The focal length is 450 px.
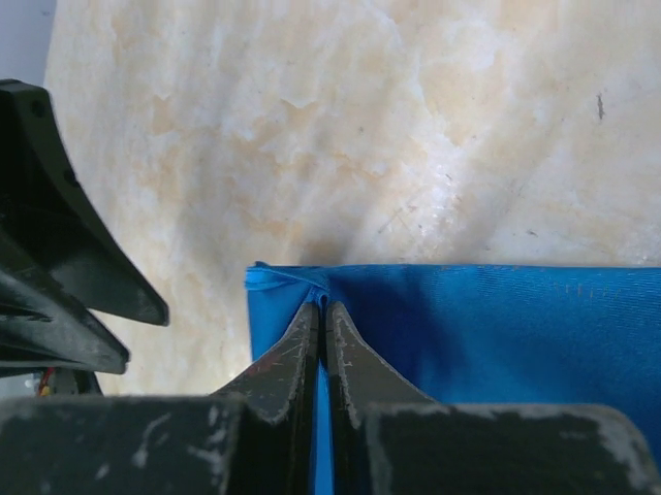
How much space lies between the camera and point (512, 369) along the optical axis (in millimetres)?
137

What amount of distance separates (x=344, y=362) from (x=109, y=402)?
0.064m

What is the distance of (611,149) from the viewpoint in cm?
12.1

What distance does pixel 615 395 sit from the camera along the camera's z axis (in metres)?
0.117

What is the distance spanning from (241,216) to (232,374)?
0.088 m

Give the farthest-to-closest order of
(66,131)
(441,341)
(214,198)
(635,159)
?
1. (66,131)
2. (214,198)
3. (441,341)
4. (635,159)

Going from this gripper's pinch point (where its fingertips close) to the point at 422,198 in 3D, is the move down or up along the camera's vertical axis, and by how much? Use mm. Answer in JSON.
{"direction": "up", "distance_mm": 39}

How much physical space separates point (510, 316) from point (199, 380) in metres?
0.202

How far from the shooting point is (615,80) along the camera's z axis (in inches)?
4.76

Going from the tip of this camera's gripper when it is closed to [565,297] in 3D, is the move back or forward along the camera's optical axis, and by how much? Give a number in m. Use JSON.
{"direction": "back", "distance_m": 0.023}

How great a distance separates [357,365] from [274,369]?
1.7 centimetres

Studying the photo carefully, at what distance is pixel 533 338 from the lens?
0.132 meters

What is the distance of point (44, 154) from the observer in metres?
0.196

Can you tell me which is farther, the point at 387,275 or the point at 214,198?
the point at 214,198

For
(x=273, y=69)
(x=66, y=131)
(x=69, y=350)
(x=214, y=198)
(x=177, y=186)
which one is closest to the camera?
(x=69, y=350)

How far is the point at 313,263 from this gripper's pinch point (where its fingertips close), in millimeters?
57

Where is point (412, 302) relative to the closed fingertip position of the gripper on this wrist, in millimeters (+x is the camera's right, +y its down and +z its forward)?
(32, -1, 14)

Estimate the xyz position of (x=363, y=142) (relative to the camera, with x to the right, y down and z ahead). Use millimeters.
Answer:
(13, -43, 184)

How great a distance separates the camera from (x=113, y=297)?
0.216 m

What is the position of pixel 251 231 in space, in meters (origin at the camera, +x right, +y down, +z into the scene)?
(-0.042, -0.008, 0.238)

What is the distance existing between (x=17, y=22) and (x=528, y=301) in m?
0.655

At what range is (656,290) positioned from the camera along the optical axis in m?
0.111

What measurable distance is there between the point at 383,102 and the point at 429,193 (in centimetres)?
4.4

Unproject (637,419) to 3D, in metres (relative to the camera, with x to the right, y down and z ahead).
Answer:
(0.079, 0.044, 0.113)

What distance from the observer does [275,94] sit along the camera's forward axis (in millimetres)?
226

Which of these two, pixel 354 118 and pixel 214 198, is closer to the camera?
pixel 354 118

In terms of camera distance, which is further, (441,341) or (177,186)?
(177,186)
